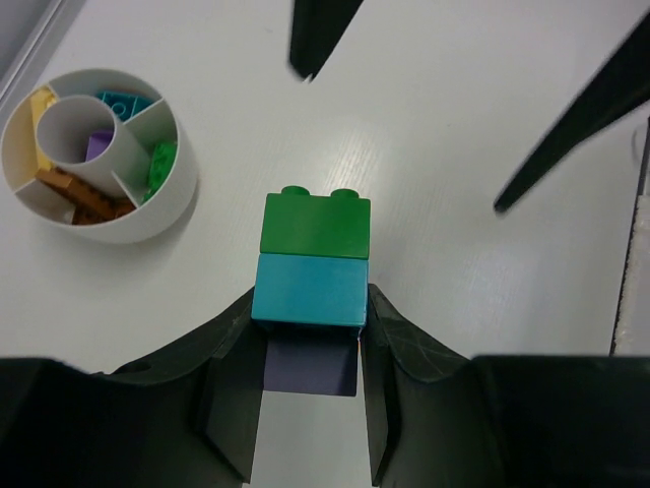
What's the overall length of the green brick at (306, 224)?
1.2 inches
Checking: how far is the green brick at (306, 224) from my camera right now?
4.6 inches
